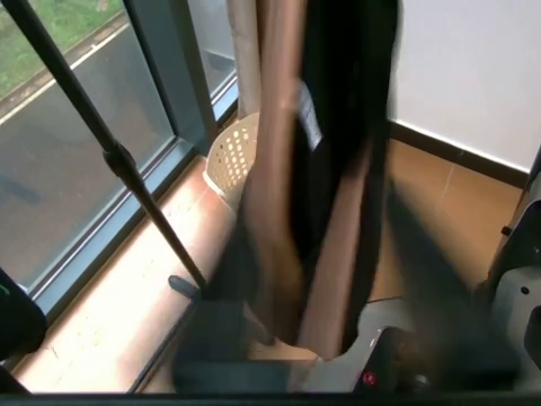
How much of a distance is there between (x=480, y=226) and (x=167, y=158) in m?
1.165

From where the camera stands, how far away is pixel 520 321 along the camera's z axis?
336mm

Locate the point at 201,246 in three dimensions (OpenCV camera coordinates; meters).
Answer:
(-0.234, 0.147, 1.269)

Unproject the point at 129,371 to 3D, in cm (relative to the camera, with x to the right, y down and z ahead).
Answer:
(-40.0, 47.9, 106.2)

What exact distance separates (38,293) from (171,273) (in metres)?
0.372

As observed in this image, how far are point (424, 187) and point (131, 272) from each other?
42.33 inches

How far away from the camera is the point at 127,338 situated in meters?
1.108

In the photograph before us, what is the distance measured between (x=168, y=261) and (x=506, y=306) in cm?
105.7

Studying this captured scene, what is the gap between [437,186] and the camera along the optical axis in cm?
134.2

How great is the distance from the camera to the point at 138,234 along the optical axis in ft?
4.254

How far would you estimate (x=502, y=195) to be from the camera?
1.300 metres

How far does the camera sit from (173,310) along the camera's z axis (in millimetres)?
1145

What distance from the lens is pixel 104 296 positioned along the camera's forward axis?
1.183 m

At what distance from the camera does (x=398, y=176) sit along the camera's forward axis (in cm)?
138.7

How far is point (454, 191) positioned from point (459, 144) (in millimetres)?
176

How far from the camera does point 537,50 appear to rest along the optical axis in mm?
949

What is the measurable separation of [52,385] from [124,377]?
8.02 inches

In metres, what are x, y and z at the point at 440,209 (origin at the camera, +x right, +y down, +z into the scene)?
(0.618, 0.021, 1.295)
